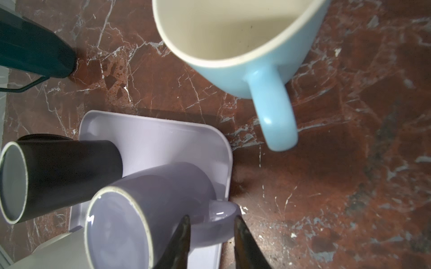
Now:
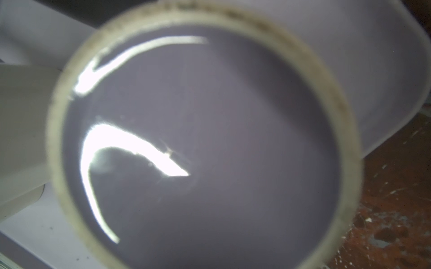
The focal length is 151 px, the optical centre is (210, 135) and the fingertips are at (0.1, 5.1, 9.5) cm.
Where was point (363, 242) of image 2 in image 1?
[310, 261]
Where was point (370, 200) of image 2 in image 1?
[278, 217]
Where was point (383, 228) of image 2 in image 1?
[311, 238]
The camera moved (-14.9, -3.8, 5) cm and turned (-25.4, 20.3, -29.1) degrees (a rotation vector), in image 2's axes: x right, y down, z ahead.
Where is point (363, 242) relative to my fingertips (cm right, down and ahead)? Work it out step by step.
Match in image 1: (310, 261)
Lens distortion: small
With the camera's turn undone = (310, 261) rotated by (25.4, -20.3, 29.1) degrees = (197, 181)
Shift in x = 197 - 363 = -166 px
Pixels from centre = 197 - 210 = -13 px
Depth = (focal length · move right - pixels from centre · move ahead) / shift = (151 · (-14.9) - (-13) · 5) / (-166) = (-2249.9 - (-65)) / (-166) = -2184.9 / (-166) = 13.2 cm
Right of the camera ≈ 13.4 cm
Down from the camera ≈ 8.8 cm
From the fingertips = (right, down, depth) - fingertips = (13.4, 8.8, 13.2) - (0.1, 5.1, 9.5) = (13.3, 3.7, 3.7) cm
Between the fingers? no
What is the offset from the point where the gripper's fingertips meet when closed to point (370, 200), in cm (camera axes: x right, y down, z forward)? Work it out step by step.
Match in image 1: (278, 217)
Lens distortion: small
With the camera's turn undone = (278, 217) rotated by (25.4, -20.3, 29.1) degrees = (193, 149)
Shift in x = 193 - 370 = -177 px
Pixels from centre = 193 - 210 = -17 px
Depth = (focal length · move right - pixels from centre · move ahead) / shift = (151 · (-14.9) - (-17) · 5) / (-177) = (-2249.9 - (-85)) / (-177) = -2164.9 / (-177) = 12.2 cm
Right of the camera ≈ 12.9 cm
Down from the camera ≈ 4.9 cm
From the fingertips = (right, down, depth) - fingertips = (12.9, 4.9, 12.2) - (0.1, 5.1, 9.5) = (12.8, -0.2, 2.7) cm
Between the fingers? no
